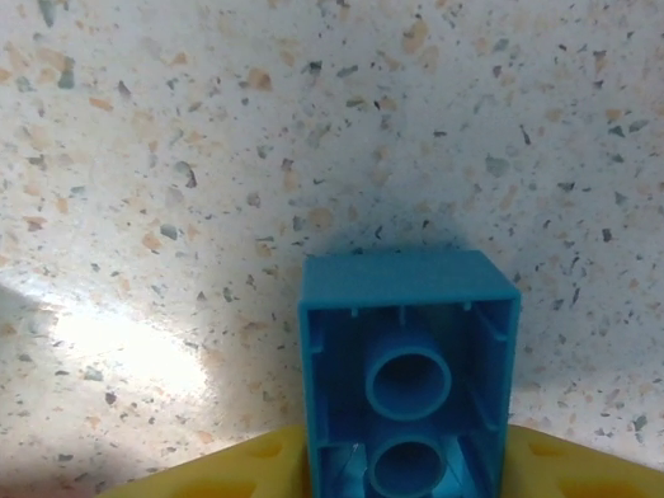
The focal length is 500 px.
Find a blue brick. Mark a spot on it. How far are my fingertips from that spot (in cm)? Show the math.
Where the fingertips would meet: at (402, 449), depth ≈ 9.3 cm
Blue brick: at (409, 332), depth ≈ 7.7 cm
Ahead = object depth - fingertip depth = 7.7 - 9.3 = -1.6 cm
Right of the fingertips ≈ 0.1 cm
Down from the fingertips ≈ -2.4 cm
Straight-line distance = sqrt(ahead^2 + right^2 + down^2) = sqrt((-1.6)^2 + 0.1^2 + (-2.4)^2) = 2.9 cm
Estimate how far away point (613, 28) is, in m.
0.08
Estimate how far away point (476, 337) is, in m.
0.08
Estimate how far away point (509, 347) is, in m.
0.07
